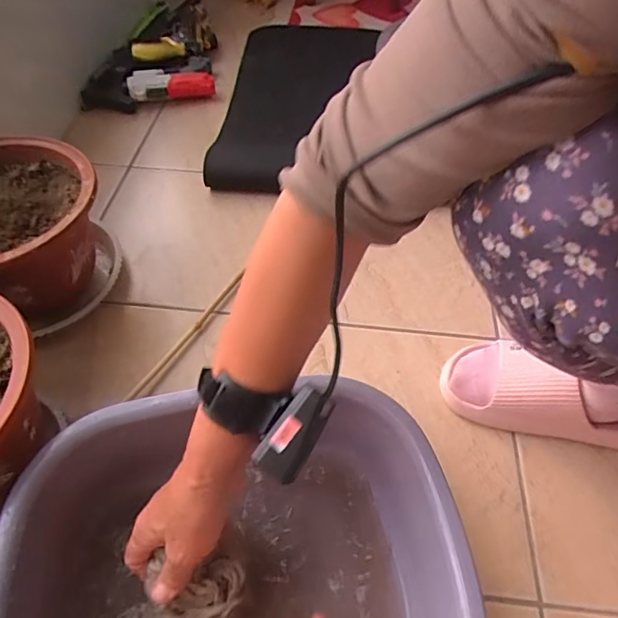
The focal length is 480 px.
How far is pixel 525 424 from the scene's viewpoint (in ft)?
1.796

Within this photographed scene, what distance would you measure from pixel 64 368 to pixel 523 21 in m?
0.592

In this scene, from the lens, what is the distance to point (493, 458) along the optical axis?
539mm

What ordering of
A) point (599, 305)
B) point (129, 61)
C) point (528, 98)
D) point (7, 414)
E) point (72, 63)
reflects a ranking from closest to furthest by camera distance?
point (528, 98), point (599, 305), point (7, 414), point (129, 61), point (72, 63)

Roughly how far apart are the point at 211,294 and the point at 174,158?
0.325 metres

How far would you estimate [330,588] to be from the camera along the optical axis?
0.450 m

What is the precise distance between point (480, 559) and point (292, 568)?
0.618 ft

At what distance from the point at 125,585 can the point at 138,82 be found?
85.3 centimetres

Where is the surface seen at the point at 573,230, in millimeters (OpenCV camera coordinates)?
(119, -35, 216)

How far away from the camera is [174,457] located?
1.643 feet

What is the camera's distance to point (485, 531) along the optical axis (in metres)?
0.494

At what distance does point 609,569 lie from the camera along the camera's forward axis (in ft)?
1.540

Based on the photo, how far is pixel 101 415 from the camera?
434 mm

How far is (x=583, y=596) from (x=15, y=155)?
79.3 cm

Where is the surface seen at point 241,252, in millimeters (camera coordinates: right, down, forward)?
(-98, -83, 708)

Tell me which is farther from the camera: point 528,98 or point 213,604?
point 213,604

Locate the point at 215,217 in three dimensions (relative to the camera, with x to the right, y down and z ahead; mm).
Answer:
(-150, -146, 771)

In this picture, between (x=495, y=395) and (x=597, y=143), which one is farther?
(x=495, y=395)

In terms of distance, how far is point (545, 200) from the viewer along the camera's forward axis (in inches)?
8.45

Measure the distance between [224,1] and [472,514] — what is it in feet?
4.004

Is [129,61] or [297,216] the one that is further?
[129,61]

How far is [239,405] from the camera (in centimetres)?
34.6

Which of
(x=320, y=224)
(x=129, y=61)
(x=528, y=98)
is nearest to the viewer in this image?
(x=528, y=98)
